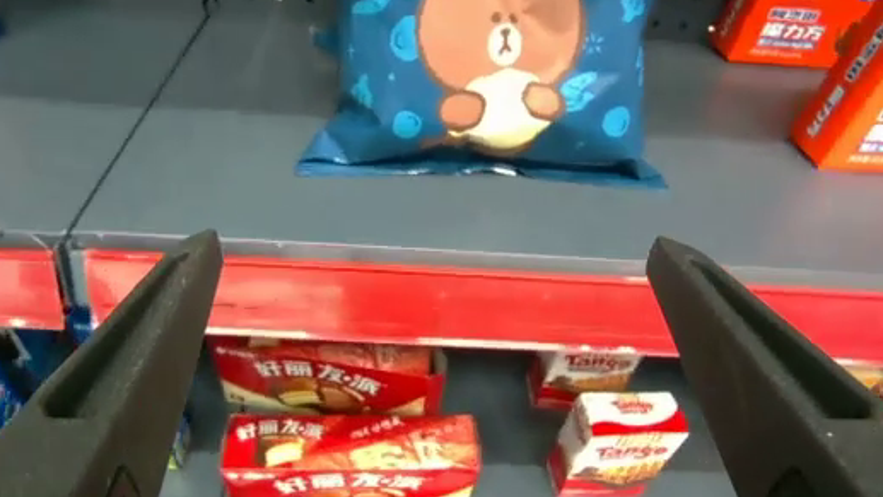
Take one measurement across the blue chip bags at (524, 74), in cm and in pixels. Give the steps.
Actual size ≈ 18.4 cm
Edges: (340, 74), (643, 74)
Size in pixels = 643 − 340 = 303 px
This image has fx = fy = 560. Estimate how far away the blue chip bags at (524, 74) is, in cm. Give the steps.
Distance = focal length × actual size ÷ size in pixels = 560 × 18.4 ÷ 303 = 34.0 cm
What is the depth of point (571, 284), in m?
0.294
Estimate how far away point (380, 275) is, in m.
0.290
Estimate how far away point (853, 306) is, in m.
0.301
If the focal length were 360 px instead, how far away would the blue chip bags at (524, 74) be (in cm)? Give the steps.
Distance = focal length × actual size ÷ size in pixels = 360 × 18.4 ÷ 303 = 21.9 cm
